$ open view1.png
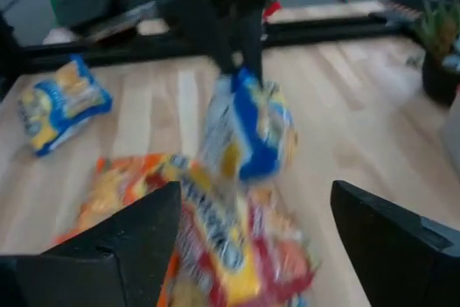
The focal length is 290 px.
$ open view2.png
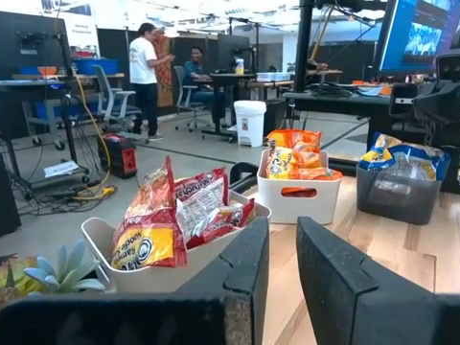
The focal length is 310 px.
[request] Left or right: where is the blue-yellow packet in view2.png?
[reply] Right
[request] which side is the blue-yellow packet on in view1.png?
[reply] Left
